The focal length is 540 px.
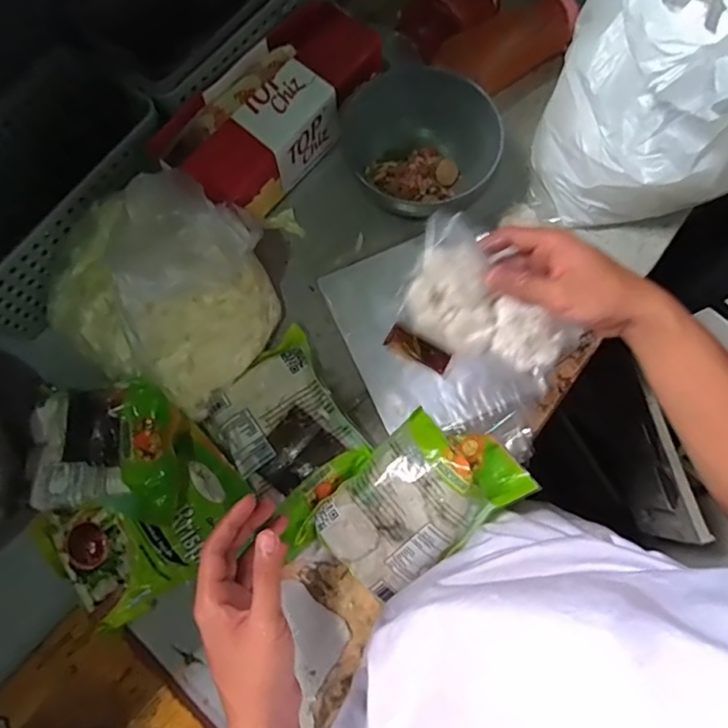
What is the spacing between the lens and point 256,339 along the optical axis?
0.53m

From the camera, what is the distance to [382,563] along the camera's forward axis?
484 mm

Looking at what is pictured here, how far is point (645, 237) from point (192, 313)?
0.48 metres

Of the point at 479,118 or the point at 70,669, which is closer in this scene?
the point at 70,669

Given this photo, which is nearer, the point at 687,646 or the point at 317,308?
the point at 687,646

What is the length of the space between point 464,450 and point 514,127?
1.267ft

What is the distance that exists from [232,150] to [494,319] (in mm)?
309

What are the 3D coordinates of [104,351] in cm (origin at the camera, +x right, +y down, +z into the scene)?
(-24.3, -1.2, 50.8)

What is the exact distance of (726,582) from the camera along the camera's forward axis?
0.27 meters

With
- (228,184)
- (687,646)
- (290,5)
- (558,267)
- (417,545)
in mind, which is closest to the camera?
(687,646)

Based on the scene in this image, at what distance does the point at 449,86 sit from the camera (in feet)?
1.82

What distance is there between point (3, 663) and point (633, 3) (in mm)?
846

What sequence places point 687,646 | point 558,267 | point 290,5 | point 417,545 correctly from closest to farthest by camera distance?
point 687,646
point 558,267
point 417,545
point 290,5

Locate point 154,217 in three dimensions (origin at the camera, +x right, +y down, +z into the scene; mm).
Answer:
(-171, -120, 443)

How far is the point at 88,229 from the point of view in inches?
20.31

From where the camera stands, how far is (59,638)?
48.8 cm

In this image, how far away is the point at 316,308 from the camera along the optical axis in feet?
1.94

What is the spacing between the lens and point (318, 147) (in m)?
0.60

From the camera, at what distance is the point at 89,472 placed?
0.49 meters

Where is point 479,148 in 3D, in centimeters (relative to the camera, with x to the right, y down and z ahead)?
(12.4, -23.2, 58.2)

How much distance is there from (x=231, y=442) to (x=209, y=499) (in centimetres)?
5.7

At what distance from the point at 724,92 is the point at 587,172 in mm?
149
